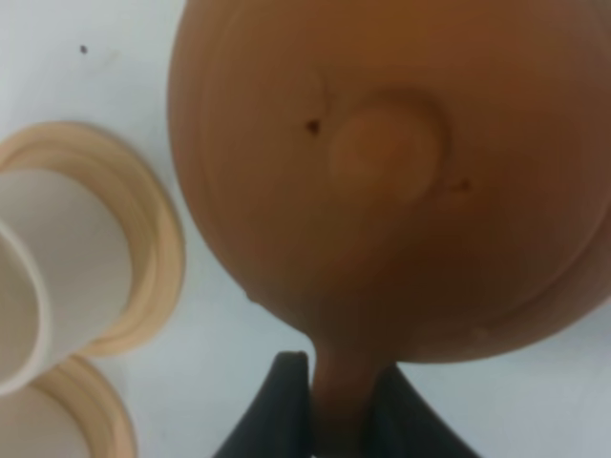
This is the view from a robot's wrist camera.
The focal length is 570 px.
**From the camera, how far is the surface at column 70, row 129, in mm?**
162 millimeters.

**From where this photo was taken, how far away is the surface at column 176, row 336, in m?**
0.173 meters.

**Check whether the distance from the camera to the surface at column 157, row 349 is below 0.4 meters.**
Yep.

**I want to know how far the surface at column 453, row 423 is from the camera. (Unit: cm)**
15.4 centimeters.

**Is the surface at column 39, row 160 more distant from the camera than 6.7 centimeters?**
Yep.

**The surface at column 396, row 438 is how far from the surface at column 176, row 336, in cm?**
10.4 centimeters.

